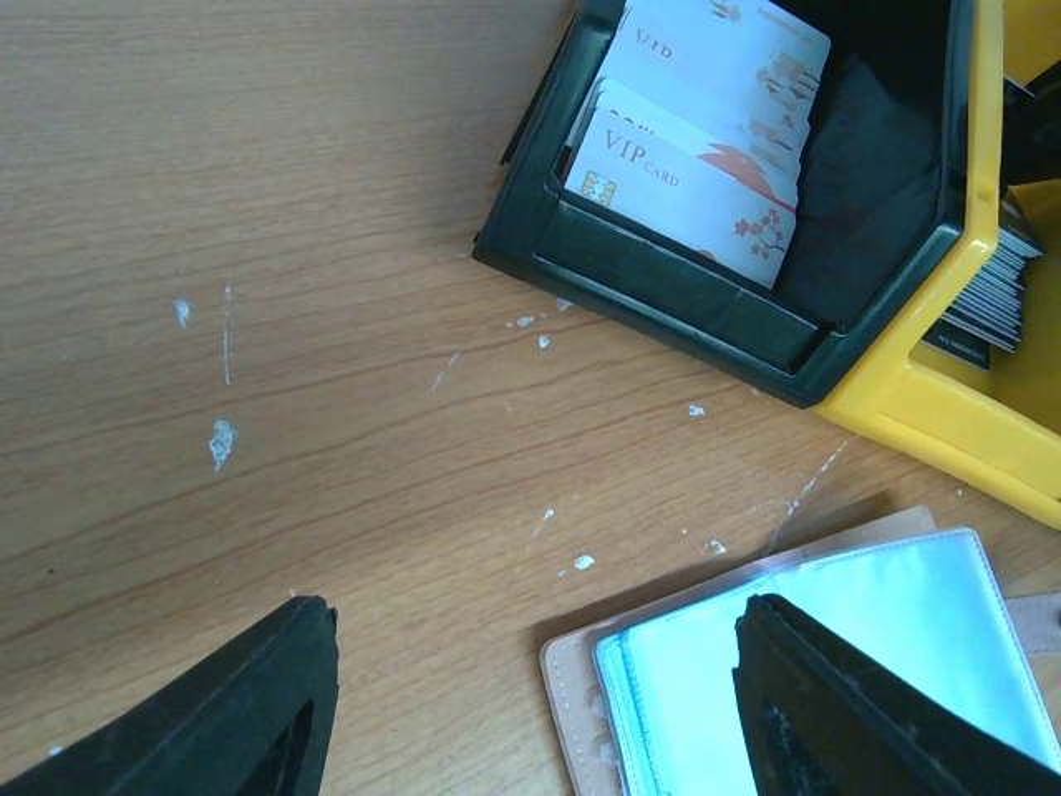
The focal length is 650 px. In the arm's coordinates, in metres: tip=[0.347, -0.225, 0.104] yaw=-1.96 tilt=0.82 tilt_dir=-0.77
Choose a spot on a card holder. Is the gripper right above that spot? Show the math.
Card holder: at (879, 219)
Where the gripper would land: (412, 624)
Offset right in the image ≈ 0.127 m
Offset up in the image ≈ 0.118 m
Image right, in the arm's axes = (cos(yaw), sin(yaw)) = (cos(-1.96), sin(-1.96)) = (-0.379, -0.925)
Image up, in the arm's axes = (-sin(yaw), cos(yaw)) = (0.925, -0.379)
Move = offset right × image right + offset up × image up = 0.127 × (-0.379, -0.925) + 0.118 × (0.925, -0.379) = (0.061, -0.162) m
Target = tip + move = (0.347, -0.225) + (0.061, -0.162) = (0.408, -0.387) m
Distance to move = √(0.061² + (-0.162)²) = 0.173 m
Lined up (within 0.02 m)? 0.173 ≥ 0.02, so no
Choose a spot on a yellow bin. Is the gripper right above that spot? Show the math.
Yellow bin: at (982, 427)
Where the gripper would land: (412, 624)
Offset right in the image ≈ 0.176 m
Offset up in the image ≈ 0.060 m
Image right, in the arm's axes = (cos(yaw), sin(yaw)) = (cos(-1.96), sin(-1.96)) = (-0.379, -0.925)
Image up, in the arm's axes = (-sin(yaw), cos(yaw)) = (0.925, -0.379)
Move = offset right × image right + offset up × image up = 0.176 × (-0.379, -0.925) + 0.060 × (0.925, -0.379) = (-0.011, -0.186) m
Target = tip + move = (0.347, -0.225) + (-0.011, -0.186) = (0.336, -0.411) m
Distance to move = √((-0.011)² + (-0.186)²) = 0.186 m
Lined up (within 0.02 m)? 0.186 ≥ 0.02, so no
